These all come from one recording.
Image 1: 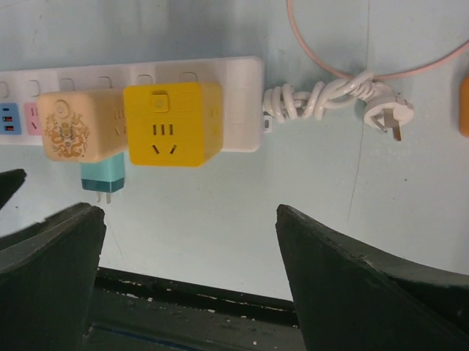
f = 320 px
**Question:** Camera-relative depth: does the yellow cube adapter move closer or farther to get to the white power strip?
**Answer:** farther

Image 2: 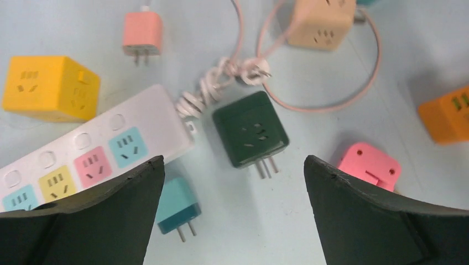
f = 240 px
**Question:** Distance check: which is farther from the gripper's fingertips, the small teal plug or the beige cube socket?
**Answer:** beige cube socket

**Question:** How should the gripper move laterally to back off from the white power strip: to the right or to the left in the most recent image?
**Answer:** right

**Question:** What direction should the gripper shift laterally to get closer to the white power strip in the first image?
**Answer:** left

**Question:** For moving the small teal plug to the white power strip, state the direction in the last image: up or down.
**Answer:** up

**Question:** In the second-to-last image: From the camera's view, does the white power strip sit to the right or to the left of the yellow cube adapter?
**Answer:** left

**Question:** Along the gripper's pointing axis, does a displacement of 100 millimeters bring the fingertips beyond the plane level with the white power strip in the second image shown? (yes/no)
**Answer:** Yes

